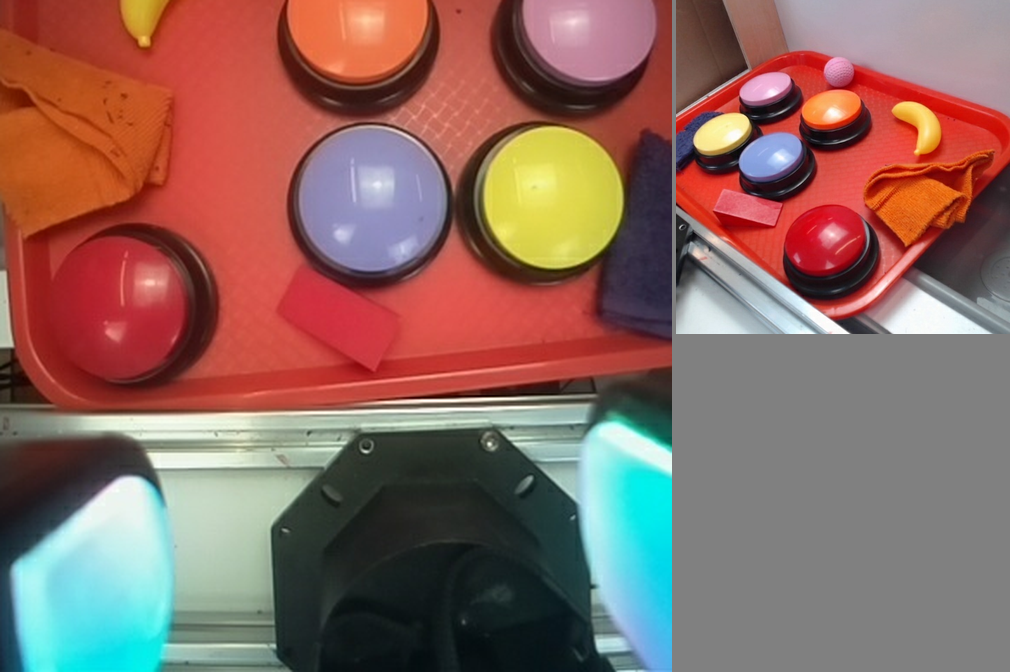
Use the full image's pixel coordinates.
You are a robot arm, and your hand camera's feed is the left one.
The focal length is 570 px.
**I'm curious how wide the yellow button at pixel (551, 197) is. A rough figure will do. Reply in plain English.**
The real width of the yellow button at pixel (551, 197) is roughly 0.07 m.

